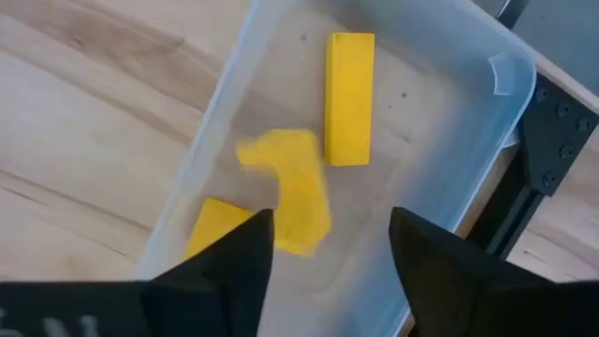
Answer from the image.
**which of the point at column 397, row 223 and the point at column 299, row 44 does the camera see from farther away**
point at column 299, row 44

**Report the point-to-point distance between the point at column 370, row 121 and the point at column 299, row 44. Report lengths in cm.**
6.3

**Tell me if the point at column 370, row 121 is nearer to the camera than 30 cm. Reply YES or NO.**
YES

